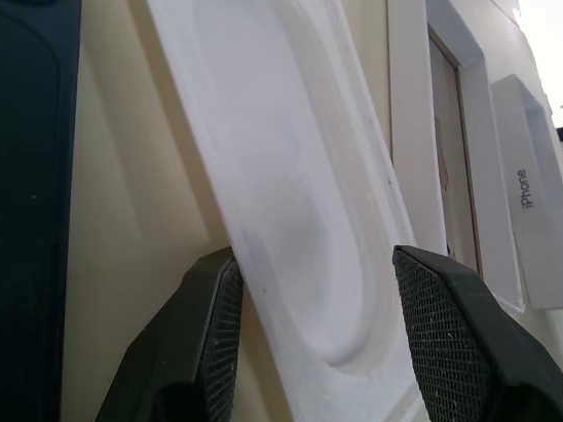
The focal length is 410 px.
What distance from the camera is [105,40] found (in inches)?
3.72

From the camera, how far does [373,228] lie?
0.16 meters

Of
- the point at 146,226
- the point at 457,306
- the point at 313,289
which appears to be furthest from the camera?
the point at 313,289

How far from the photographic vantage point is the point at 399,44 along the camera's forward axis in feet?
0.72

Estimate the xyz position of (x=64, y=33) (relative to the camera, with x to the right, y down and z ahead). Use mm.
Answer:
(-41, -33, 76)

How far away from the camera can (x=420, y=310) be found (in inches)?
3.30

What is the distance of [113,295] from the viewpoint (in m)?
0.08

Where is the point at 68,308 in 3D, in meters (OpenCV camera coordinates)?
(-0.040, 0.018, 0.075)

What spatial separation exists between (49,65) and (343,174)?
107mm

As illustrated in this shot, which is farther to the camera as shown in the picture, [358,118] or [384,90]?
[384,90]

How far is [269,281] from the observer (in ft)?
0.34

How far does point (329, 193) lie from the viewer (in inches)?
5.88

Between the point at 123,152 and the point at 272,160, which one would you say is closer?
the point at 123,152

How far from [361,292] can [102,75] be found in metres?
0.10

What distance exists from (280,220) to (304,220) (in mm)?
13

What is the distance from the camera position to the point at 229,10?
130mm

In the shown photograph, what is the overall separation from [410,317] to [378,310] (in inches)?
2.12

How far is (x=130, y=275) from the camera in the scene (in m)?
0.09

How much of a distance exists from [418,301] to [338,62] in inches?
4.40

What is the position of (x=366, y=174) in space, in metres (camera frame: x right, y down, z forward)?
(0.033, -0.014, 0.160)

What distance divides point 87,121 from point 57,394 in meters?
0.06

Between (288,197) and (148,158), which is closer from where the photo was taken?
(148,158)

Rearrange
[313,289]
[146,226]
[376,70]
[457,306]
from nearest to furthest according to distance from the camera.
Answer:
[457,306], [146,226], [313,289], [376,70]
